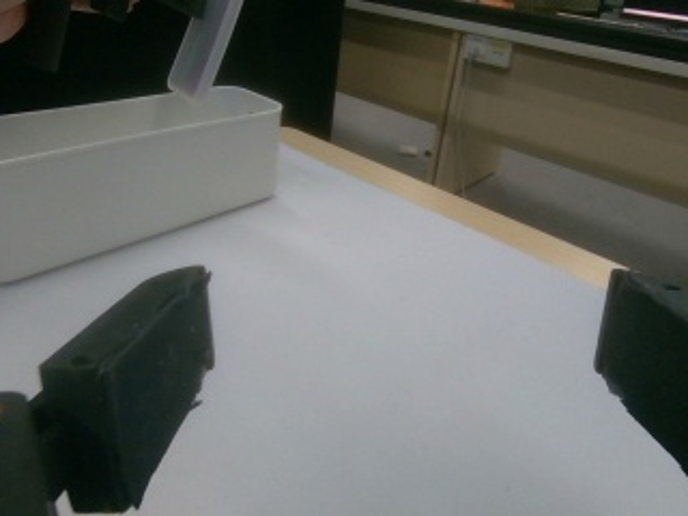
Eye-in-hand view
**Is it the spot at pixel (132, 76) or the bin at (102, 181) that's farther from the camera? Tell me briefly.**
The spot at pixel (132, 76).

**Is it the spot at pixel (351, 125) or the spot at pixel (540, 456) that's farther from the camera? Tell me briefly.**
The spot at pixel (351, 125).

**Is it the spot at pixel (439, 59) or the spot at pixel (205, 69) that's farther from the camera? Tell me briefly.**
The spot at pixel (439, 59).

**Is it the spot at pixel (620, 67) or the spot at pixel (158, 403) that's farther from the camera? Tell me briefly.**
The spot at pixel (620, 67).

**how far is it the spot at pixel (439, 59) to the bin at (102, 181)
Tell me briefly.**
It's about 1696 mm.

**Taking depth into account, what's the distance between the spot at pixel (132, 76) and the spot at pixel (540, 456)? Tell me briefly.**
My estimate is 1069 mm.

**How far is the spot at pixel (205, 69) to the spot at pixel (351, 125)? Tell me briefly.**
About 2563 mm apart.

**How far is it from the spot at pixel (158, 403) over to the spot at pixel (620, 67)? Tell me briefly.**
Approximately 1732 mm.

